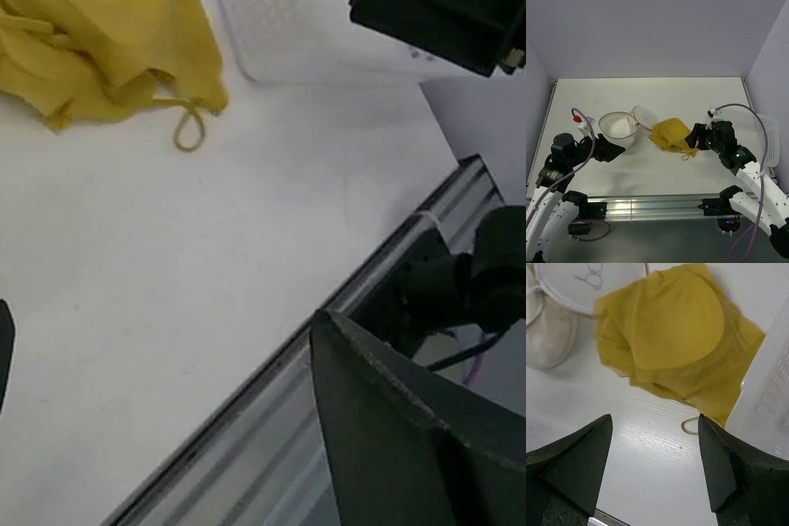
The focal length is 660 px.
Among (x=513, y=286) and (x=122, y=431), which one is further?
(x=513, y=286)

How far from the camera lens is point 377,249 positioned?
2.082ft

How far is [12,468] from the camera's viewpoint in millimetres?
335

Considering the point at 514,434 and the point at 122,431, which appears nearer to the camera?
the point at 514,434

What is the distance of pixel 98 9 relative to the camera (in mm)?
390

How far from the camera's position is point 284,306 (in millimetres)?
520

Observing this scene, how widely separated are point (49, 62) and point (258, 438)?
28.5cm

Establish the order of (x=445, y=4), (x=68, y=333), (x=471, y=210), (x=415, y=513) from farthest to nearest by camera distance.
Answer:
(x=471, y=210)
(x=68, y=333)
(x=445, y=4)
(x=415, y=513)

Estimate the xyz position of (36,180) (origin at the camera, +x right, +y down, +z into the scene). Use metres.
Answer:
(-0.137, -0.050, 0.384)

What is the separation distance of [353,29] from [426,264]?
26.7 centimetres

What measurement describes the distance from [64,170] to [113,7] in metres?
0.109

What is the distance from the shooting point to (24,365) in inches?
13.90

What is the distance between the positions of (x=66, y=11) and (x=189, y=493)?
30.2 cm

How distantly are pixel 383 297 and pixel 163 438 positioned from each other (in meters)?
0.265

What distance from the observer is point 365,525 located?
11.1 centimetres

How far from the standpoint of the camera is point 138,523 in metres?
0.381

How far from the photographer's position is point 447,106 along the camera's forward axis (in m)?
0.833

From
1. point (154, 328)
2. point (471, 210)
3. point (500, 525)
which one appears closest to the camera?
point (500, 525)

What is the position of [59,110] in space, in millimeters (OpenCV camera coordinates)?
(-126, -95, 393)

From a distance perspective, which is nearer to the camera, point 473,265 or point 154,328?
point 154,328

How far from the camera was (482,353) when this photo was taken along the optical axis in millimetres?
719

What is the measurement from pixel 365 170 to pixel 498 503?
60.5cm

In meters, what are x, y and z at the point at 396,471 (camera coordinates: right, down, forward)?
(0.018, 0.029, 0.094)
